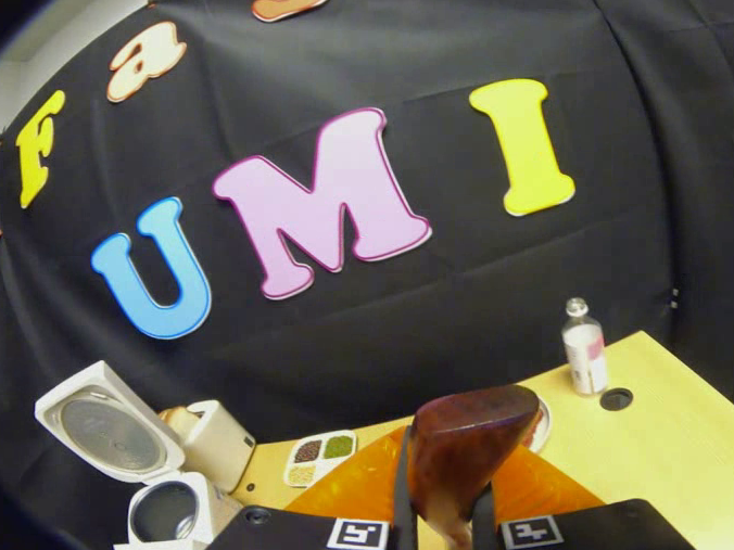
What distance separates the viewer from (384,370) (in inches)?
29.10

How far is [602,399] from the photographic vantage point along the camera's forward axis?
17.45 inches

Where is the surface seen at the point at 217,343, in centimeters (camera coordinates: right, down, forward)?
(-34.4, 17.0, 73.1)

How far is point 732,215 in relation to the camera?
1.396ft

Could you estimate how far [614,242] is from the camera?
65.6 cm

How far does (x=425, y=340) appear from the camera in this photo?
2.351ft

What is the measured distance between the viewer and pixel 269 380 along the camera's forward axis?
75.5cm

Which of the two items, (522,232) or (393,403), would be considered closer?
(522,232)

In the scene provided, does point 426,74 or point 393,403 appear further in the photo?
point 393,403

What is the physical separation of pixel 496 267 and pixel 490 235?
0.075 m

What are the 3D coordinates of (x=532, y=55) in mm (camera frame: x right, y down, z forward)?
(323, -545, 552)

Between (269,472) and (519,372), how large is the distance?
0.628 meters

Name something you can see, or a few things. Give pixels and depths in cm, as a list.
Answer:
- wooden spoon (465,449): 6.8 cm

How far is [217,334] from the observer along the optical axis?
72.5 centimetres

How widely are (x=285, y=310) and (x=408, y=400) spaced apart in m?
0.361

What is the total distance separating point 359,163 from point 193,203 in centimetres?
35.2

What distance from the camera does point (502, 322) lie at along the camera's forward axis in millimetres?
705

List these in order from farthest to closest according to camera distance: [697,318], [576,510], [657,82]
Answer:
[697,318], [657,82], [576,510]
